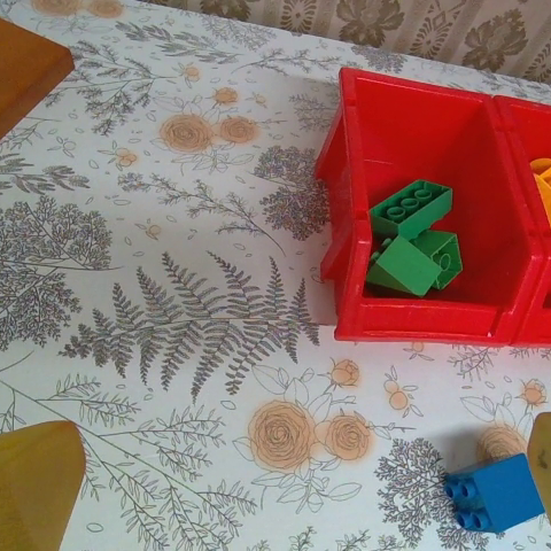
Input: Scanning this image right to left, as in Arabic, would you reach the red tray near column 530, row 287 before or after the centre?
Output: before
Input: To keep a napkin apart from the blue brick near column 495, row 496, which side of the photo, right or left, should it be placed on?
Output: left
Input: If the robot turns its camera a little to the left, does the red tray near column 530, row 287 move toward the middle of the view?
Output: no
